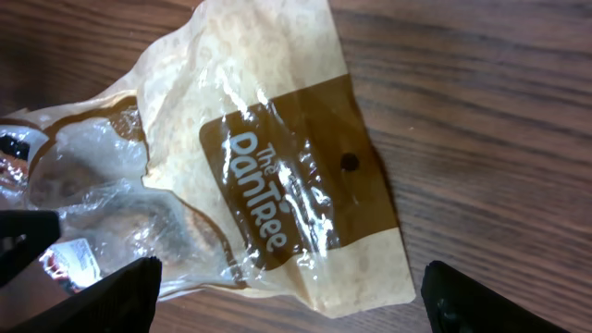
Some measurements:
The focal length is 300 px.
1. pointing at the brown-and-cream wrapper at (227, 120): required horizontal and vertical move
2.8cm left / 3.6cm up.
2. What's the camera depth reading for the brown-and-cream wrapper?
Roughly 12.6cm.
